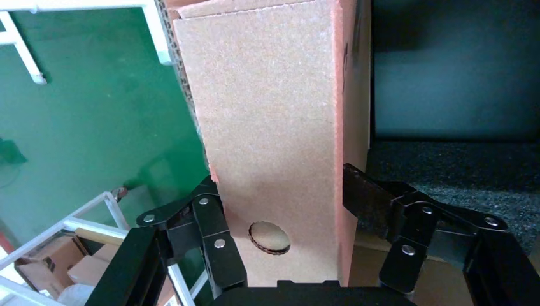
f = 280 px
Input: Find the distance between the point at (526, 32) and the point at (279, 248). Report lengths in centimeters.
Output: about 28.6 cm
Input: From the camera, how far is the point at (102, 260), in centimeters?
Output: about 133.4 cm
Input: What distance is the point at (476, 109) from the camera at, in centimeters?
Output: about 28.8 cm
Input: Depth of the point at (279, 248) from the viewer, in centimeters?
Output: about 14.1 cm
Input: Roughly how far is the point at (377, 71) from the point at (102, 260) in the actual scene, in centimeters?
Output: about 151.4 cm
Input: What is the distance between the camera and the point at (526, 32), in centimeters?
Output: about 24.0 cm
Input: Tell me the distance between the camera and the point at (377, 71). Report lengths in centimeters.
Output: about 30.7 cm
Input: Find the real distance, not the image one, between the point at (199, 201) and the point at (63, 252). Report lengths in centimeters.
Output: about 162.3 cm
